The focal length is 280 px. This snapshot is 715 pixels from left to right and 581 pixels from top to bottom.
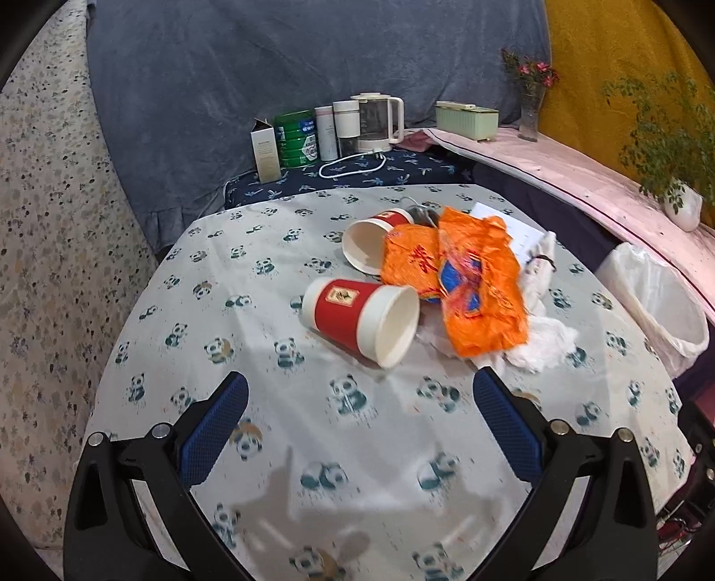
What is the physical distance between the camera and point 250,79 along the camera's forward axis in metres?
0.621

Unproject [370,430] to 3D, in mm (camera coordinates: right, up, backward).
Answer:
(9, -104, -186)

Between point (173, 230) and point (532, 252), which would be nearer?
point (532, 252)

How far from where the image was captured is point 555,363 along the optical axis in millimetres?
205

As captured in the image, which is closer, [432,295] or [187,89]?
[432,295]

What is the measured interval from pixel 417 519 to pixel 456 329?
0.480ft

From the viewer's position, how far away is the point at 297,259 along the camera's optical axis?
36.1 centimetres

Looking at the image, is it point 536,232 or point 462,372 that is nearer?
point 462,372

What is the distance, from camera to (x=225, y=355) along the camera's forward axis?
0.244 metres

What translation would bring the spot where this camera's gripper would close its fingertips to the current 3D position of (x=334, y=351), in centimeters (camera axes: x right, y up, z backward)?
(-2.1, -2.1, -11.4)

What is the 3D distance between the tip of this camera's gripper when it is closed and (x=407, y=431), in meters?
0.094

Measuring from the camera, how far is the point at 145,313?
29.5cm

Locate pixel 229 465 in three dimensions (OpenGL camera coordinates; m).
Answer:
(-0.098, -0.134, -0.162)

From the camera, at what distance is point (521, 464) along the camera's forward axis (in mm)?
60

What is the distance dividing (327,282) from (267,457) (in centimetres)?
15.4

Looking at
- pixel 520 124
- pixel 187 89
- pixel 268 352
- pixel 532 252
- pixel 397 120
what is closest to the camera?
pixel 268 352

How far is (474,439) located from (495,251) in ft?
0.559

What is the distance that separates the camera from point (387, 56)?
0.724 m

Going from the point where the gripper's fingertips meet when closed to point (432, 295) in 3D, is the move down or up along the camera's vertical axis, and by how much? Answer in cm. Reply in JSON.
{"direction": "up", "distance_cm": 3.0}

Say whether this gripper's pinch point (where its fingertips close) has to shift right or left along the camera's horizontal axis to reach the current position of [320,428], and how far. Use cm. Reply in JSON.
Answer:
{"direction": "left", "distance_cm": 2.9}

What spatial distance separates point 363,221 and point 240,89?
0.745 m

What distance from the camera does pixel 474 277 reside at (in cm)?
24.0

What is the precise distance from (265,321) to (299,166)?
0.698m

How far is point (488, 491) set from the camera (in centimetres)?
13.7

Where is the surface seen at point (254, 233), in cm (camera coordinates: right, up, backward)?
(-17.5, 9.6, -43.4)

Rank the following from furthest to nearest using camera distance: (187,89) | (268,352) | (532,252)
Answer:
(187,89) → (532,252) → (268,352)

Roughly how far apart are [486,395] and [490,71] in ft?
4.426
